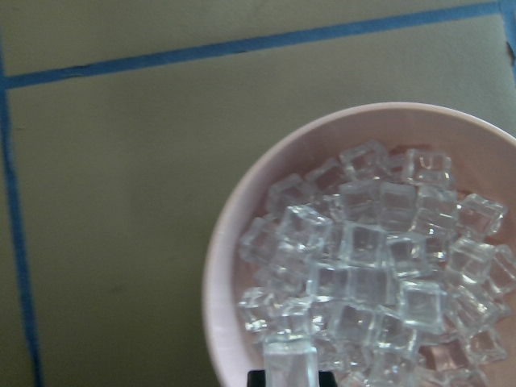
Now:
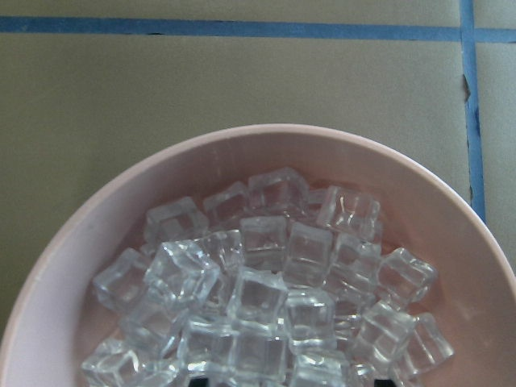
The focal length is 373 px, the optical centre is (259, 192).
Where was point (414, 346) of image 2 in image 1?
[496, 271]
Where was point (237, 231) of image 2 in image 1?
[337, 195]
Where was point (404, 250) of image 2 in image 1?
[476, 195]
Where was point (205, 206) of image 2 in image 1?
[308, 180]
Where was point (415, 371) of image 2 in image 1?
[499, 291]
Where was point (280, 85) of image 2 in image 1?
[347, 77]
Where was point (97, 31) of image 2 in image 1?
[198, 58]
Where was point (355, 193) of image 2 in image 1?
[429, 152]
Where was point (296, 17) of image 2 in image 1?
[353, 18]
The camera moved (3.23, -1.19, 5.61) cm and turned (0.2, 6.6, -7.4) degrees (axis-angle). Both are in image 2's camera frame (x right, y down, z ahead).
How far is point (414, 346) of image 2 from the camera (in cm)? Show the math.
Match in image 1: (496, 271)
Lens distortion: small
Without the rotation = (496, 271) rotated by (-0.2, -6.6, 7.4) degrees = (429, 293)
Parallax in y = 293 - 346 = -53 px
Pixels from centre = 293 - 192 = 101 px
Depth = (focal length * move down - pixels from centre * move ahead) / parallax = (373 * (-1.19) - 101 * 5.61) / (-53) = (-443.87 - 566.61) / (-53) = -1010.48 / (-53) = 19.1 cm
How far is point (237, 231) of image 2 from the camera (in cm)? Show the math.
Match in image 1: (337, 195)
Lens distortion: small
Without the rotation = (337, 195) rotated by (-0.2, -6.6, 7.4) degrees = (292, 203)
Parallax in x = 292 - 237 = 55 px
Pixels from centre = 292 - 259 = 33 px
Depth = (focal length * move right - pixels from centre * move ahead) / parallax = (373 * 3.23 - 33 * 5.61) / 55 = (1204.79 - 185.13) / 55 = 1019.66 / 55 = 18.5 cm
